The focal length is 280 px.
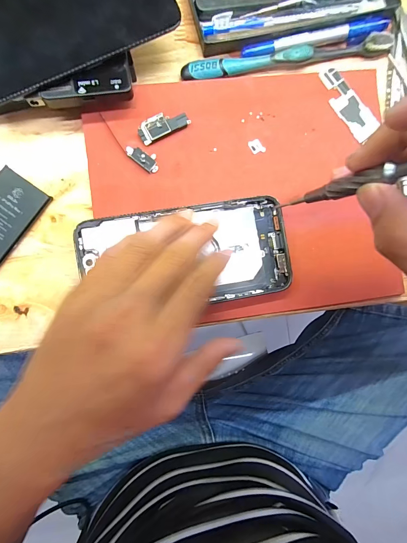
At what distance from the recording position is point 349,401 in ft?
1.222

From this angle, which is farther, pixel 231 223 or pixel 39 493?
pixel 231 223

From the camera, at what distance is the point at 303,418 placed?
0.376 metres

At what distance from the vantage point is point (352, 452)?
1.212 ft

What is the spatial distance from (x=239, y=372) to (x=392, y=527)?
886 mm

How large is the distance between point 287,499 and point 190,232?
0.958 feet

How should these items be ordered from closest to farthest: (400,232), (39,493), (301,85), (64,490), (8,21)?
(400,232) → (39,493) → (8,21) → (301,85) → (64,490)

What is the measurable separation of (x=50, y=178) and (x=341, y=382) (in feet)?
1.361

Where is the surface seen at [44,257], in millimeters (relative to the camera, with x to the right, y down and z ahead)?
(-126, -11, 222)

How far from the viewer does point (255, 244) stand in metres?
0.228

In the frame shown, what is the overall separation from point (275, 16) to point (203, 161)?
5.22 inches

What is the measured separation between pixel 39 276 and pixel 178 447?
0.875 feet

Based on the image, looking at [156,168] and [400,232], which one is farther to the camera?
[156,168]

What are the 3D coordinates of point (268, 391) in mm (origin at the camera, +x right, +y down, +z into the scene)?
(95, 176, 410)

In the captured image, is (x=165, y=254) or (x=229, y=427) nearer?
(x=165, y=254)

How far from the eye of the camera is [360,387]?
1.222 ft

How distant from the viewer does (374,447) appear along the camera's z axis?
14.50 inches

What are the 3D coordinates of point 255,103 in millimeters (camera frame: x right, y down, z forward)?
(43, -139, 232)

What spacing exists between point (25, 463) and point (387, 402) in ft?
1.320

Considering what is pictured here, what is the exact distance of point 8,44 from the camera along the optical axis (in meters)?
0.191

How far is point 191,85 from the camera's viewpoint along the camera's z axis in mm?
226

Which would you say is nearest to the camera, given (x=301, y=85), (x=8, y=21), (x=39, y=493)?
(x=39, y=493)

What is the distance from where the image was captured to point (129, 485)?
313 mm
